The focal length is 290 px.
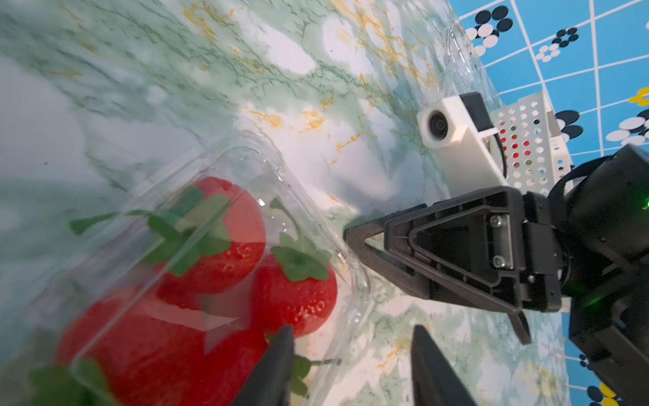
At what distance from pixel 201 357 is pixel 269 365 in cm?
3.3

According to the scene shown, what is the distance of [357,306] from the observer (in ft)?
0.656

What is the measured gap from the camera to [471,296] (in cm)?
15.8

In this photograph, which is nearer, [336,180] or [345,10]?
[336,180]

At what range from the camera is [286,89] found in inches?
6.96

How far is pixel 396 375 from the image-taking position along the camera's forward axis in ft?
0.724

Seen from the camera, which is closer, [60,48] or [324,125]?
[60,48]

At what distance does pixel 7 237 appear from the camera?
99 mm

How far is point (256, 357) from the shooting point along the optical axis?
0.110 metres

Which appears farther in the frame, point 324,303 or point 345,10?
point 345,10

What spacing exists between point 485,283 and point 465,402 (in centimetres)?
10.4

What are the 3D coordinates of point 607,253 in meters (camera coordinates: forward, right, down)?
(0.181, 0.190, 0.032)

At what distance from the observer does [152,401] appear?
89 millimetres

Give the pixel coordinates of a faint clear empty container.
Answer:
(457, 57)

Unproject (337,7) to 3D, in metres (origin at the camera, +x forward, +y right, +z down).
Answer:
(0.217, 0.011, -0.146)

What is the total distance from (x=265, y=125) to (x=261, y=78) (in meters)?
0.027

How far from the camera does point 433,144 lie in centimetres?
21.9

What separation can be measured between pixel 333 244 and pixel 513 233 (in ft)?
0.350
